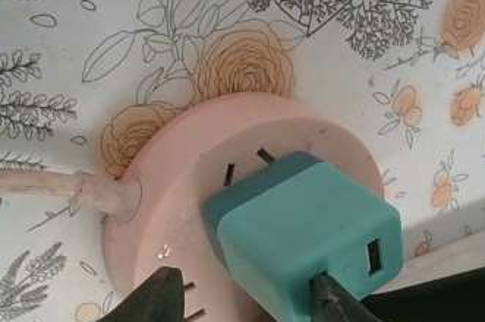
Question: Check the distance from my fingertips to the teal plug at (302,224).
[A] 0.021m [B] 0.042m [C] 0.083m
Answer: [A] 0.021m

